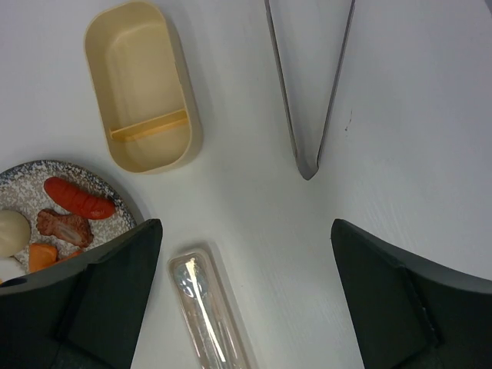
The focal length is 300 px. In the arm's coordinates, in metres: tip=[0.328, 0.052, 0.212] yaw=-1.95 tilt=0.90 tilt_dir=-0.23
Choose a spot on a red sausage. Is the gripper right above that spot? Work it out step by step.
Red sausage: at (69, 196)
Spot straight below the gripper: (280, 208)
Error right in the picture: about -0.244 m
Error up in the picture: about 0.016 m
Picture right, in the arm's axes = (cos(yaw), sin(yaw)) = (cos(-1.95), sin(-1.95)) = (-0.370, -0.929)
Picture up, in the arm's axes = (-sin(yaw), cos(yaw)) = (0.929, -0.370)
Move = error right * picture right + error up * picture up = -0.244 * (-0.370, -0.929) + 0.016 * (0.929, -0.370) = (0.105, 0.221) m
Target = tip + move = (0.328, 0.052) + (0.105, 0.221) = (0.433, 0.273) m
Distance to move = sqrt(0.105^2 + 0.221^2) = 0.245 m
Lined up (within 0.02 m)? 0.245 >= 0.02, so no
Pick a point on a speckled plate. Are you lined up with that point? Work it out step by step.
Speckled plate: at (23, 195)
Spot straight below the gripper: (280, 208)
Error right in the picture: about -0.334 m
Error up in the picture: about 0.018 m
Picture right, in the arm's axes = (cos(yaw), sin(yaw)) = (cos(-1.95), sin(-1.95)) = (-0.370, -0.929)
Picture up, in the arm's axes = (-sin(yaw), cos(yaw)) = (0.929, -0.370)
Move = error right * picture right + error up * picture up = -0.334 * (-0.370, -0.929) + 0.018 * (0.929, -0.370) = (0.140, 0.304) m
Target = tip + move = (0.328, 0.052) + (0.140, 0.304) = (0.468, 0.356) m
Distance to move = sqrt(0.140^2 + 0.304^2) = 0.335 m
Lined up (within 0.02 m)? 0.335 >= 0.02, so no
